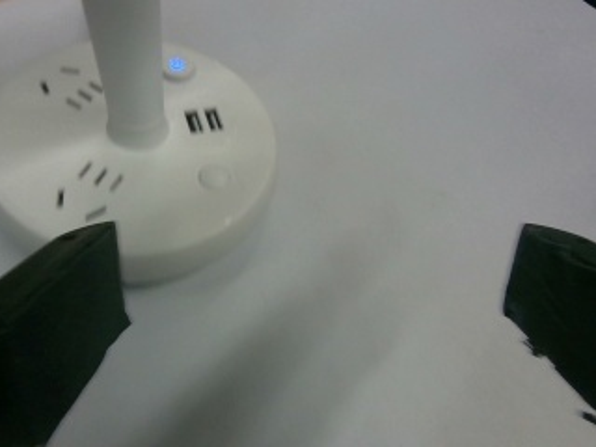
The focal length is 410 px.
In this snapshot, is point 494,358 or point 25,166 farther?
point 494,358

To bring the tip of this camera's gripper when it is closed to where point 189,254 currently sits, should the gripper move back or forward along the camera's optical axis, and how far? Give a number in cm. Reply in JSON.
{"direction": "forward", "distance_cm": 3.5}

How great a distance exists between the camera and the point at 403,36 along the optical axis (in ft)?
0.97

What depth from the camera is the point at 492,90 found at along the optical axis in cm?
28.7

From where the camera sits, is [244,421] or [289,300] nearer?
[244,421]

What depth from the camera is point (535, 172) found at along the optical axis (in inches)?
9.99

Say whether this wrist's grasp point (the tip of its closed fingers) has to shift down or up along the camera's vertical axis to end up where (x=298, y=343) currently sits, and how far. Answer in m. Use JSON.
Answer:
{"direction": "down", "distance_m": 0.041}

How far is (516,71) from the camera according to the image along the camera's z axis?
308 mm

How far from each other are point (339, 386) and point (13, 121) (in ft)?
0.53

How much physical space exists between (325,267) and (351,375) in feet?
0.15

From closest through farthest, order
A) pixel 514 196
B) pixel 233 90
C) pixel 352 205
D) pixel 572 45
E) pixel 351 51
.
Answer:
pixel 233 90 → pixel 352 205 → pixel 514 196 → pixel 351 51 → pixel 572 45

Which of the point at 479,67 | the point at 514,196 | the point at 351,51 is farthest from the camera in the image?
the point at 479,67

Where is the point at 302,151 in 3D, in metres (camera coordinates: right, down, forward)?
(0.002, -0.038, 0.216)

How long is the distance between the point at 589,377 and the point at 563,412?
0.14 meters

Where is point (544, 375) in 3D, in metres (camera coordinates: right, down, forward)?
(0.109, 0.068, 0.184)

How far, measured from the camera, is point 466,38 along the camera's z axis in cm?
31.6

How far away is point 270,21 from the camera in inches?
10.55

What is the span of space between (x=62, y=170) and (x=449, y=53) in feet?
0.89

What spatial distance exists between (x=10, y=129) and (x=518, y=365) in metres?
0.23

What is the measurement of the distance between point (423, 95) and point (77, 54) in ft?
0.66

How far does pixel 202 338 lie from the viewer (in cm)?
15.5

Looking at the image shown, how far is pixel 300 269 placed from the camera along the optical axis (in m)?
0.18

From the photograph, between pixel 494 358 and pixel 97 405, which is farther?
pixel 494 358

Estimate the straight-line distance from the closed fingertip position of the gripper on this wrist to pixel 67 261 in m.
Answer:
0.06

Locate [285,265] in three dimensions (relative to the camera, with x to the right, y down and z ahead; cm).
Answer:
(-0.6, 1.9, 18.0)

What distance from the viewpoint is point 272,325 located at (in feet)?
0.54

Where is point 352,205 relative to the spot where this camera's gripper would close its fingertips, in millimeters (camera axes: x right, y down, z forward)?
(24, -16, 92)
